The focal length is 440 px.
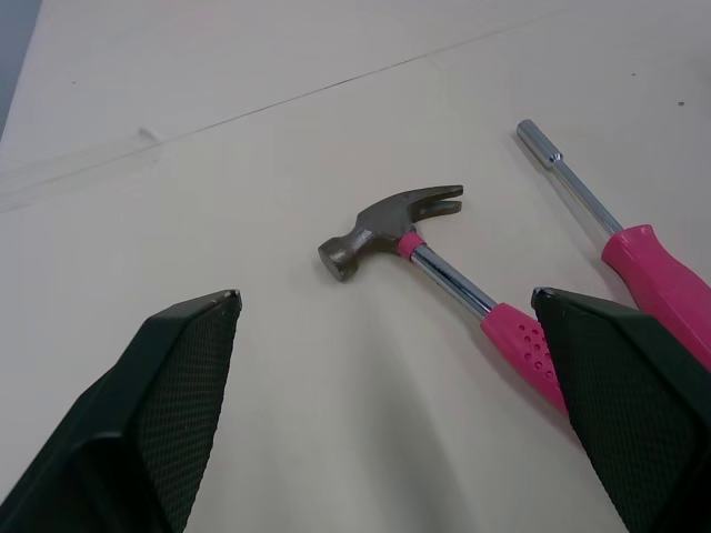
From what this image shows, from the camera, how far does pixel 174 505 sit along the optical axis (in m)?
0.067

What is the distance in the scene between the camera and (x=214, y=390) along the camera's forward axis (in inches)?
3.35

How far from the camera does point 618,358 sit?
0.229 feet

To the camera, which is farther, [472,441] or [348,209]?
[348,209]

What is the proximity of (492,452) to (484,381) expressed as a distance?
26mm

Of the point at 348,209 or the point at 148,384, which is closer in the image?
the point at 148,384

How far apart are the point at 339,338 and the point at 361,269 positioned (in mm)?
36

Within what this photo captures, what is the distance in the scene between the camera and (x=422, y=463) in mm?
154

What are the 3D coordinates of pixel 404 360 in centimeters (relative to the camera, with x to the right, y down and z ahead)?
(2.1, 3.6, 17.8)

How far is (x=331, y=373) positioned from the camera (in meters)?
0.181

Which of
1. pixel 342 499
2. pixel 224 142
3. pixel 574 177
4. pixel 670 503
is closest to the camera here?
pixel 670 503

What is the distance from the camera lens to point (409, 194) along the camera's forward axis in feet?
0.682

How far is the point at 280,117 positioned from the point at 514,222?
0.561ft

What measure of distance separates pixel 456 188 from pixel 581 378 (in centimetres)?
13.8

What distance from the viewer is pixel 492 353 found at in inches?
6.76

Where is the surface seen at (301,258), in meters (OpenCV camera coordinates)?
(-0.025, -0.005, 0.218)

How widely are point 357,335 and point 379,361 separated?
0.051 ft

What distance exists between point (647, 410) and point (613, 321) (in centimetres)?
1.5

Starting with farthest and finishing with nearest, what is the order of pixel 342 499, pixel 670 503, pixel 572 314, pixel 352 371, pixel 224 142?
pixel 224 142 → pixel 352 371 → pixel 342 499 → pixel 572 314 → pixel 670 503

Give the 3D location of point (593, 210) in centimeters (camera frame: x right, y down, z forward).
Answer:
(10.9, -2.7, 19.8)

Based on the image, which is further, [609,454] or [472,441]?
[472,441]

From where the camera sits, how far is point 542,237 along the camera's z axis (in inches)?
7.84

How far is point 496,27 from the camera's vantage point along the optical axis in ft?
1.002
